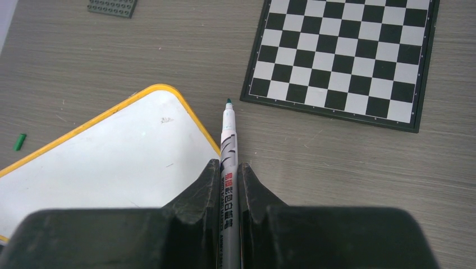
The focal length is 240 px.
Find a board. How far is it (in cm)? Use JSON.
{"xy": [339, 61], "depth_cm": 45.1}
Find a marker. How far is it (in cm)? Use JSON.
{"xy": [228, 240], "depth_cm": 10.1}
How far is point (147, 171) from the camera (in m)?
0.333
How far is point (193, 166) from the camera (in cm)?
34.0
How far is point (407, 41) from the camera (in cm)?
43.8
